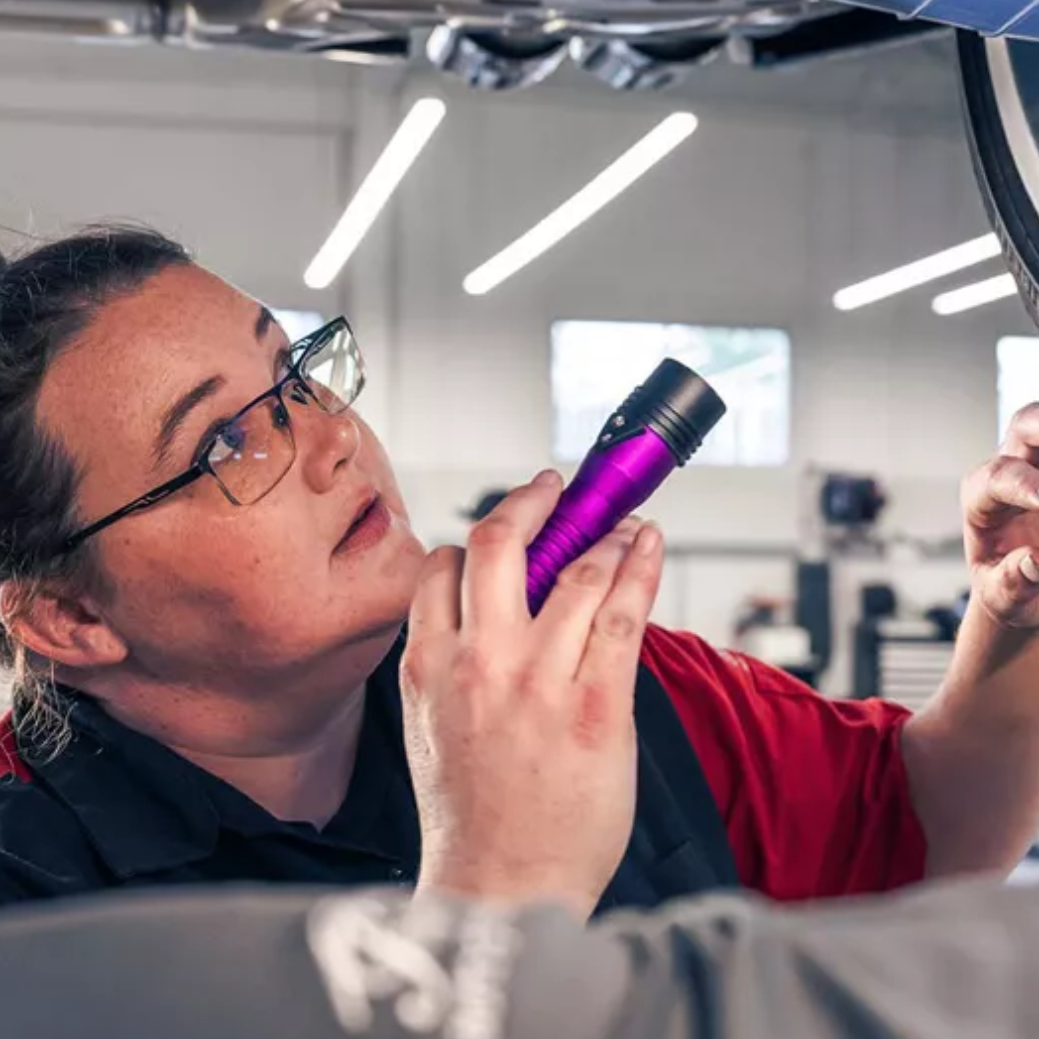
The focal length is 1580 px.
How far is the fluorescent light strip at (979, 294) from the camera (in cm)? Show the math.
Opposite edges: (932, 309), (1015, 282)
True size ≈ 36.4 cm
Size in pixels = √((1015 - 932)² + (309 - 282)²) = 87 px
Depth = focal length · true size / size in pixels = 1580 · 36.4 / 87 = 661.1 cm
